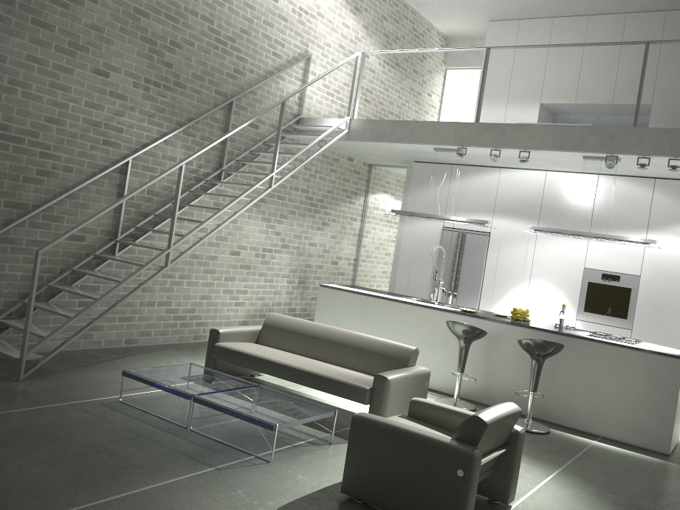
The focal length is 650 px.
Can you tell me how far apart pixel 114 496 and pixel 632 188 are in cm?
728

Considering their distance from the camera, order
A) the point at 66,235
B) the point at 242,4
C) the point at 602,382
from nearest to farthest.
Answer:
the point at 66,235
the point at 602,382
the point at 242,4

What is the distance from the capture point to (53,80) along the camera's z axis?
6.44 m

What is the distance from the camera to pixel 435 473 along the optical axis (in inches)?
149

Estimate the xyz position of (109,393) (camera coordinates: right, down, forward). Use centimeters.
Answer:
(-198, 119, 566)

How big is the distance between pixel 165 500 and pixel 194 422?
149 centimetres

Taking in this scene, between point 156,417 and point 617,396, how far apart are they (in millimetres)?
4497

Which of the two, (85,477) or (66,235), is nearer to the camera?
(85,477)

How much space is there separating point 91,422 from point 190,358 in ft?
8.85

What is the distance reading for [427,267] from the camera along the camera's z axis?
10.00 metres

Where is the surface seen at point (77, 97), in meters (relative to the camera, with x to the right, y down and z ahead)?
(-2.67, -1.60, 6.68)

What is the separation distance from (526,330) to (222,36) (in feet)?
16.8

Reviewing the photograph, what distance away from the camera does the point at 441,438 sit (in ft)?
12.6

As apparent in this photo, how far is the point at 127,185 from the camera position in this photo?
7.25 m

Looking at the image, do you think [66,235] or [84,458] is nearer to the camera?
[84,458]

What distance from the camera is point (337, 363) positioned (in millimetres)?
6433

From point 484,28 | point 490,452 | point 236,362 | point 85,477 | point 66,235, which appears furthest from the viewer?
point 484,28

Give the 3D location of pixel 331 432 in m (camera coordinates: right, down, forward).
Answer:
(-0.07, 1.40, 5.21)

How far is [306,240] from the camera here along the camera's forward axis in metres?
10.2

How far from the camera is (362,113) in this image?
36.1 ft

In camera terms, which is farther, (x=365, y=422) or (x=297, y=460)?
(x=297, y=460)

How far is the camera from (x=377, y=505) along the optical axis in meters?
3.98

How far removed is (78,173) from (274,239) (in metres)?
3.33
